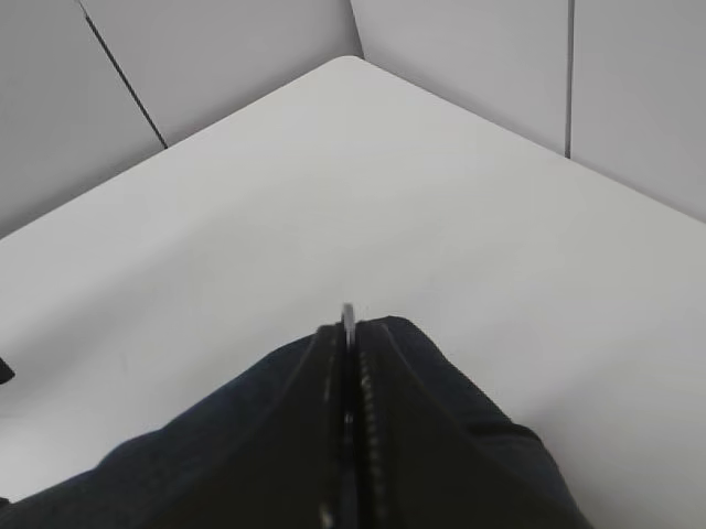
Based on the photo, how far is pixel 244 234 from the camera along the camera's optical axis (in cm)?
57.4

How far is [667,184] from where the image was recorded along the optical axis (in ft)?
1.424

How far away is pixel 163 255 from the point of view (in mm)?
587

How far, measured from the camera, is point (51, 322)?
0.558 m

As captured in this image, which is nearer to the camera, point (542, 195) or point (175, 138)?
point (542, 195)

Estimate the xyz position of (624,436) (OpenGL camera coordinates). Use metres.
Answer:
(0.159, -0.114, -0.323)

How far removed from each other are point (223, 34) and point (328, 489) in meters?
0.755

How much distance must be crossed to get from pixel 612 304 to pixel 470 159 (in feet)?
0.727

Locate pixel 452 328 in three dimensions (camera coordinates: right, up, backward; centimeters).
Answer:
(7.4, -6.5, -41.3)

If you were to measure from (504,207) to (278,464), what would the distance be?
0.453 m

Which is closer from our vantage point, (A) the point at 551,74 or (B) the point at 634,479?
(B) the point at 634,479

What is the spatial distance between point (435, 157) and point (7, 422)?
1.546 feet

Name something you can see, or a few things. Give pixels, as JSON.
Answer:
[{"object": "ring", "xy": [348, 319]}]

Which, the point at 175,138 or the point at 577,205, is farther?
the point at 175,138

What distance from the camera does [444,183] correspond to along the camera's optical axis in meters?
0.541

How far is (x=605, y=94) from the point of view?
1.459ft

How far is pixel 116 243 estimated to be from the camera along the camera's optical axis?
632 millimetres

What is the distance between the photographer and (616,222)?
1.460 feet
